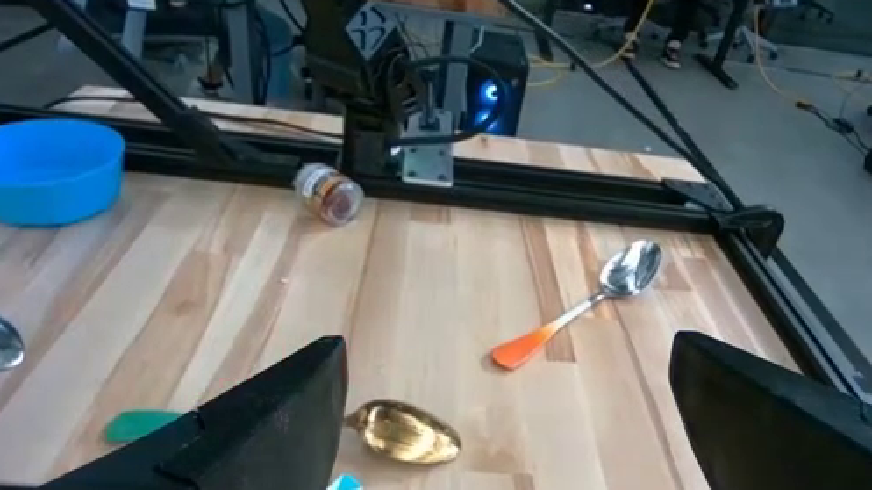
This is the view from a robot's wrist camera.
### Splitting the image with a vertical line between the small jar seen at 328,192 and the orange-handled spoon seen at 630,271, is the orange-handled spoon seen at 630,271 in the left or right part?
right

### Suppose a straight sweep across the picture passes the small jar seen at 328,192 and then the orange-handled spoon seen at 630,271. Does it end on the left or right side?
right

